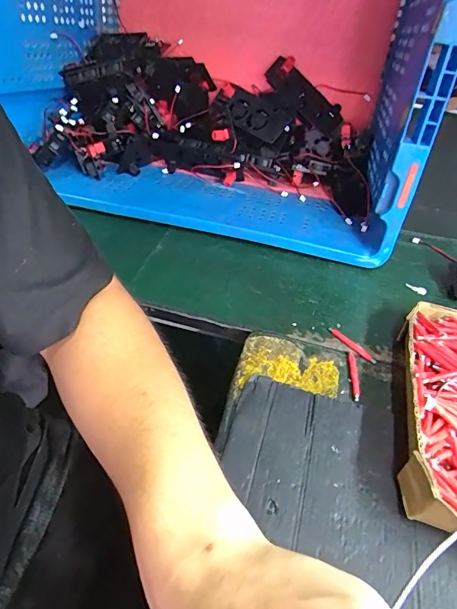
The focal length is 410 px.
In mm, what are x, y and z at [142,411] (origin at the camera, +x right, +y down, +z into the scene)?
(-50, 63, 241)

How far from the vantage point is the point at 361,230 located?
57.3 cm

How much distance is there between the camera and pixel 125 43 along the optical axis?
2.229 ft

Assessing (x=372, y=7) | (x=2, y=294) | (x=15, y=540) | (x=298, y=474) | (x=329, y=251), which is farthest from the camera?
(x=372, y=7)

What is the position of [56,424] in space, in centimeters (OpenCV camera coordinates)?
(-20.2, 14.1, 48.3)

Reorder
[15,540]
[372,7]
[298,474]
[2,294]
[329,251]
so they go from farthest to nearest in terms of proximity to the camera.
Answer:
1. [372,7]
2. [329,251]
3. [15,540]
4. [298,474]
5. [2,294]

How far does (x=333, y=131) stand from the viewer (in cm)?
69.8

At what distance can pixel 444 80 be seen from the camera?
1.377ft

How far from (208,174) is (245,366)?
1.324 ft

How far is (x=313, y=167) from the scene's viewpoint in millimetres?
676

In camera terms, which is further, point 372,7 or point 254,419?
point 372,7

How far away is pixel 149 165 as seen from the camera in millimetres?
704

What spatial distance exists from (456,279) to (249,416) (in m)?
0.33

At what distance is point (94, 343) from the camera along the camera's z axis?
279 millimetres

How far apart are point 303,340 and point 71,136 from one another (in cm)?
46.2

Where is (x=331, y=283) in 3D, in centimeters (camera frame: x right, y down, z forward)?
(12.7, -2.6, 50.8)

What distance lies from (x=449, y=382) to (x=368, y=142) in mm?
435

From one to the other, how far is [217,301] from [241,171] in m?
0.30

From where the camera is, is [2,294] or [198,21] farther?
[198,21]

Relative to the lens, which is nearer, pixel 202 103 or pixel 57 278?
pixel 57 278

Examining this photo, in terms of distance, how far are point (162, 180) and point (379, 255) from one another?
0.37m

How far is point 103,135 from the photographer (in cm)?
64.8

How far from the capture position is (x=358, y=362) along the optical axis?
0.41 metres
